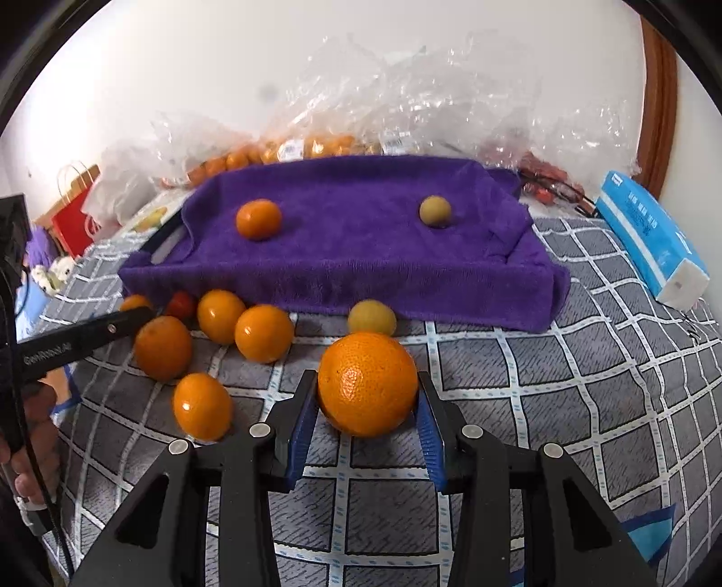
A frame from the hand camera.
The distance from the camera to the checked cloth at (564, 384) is 12.0 cm.
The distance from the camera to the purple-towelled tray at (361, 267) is 14.6 cm.
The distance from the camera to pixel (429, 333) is 15.5 cm.
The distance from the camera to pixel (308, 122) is 35.4 cm.
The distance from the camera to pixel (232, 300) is 15.1 cm.
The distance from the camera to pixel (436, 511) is 8.7 cm.
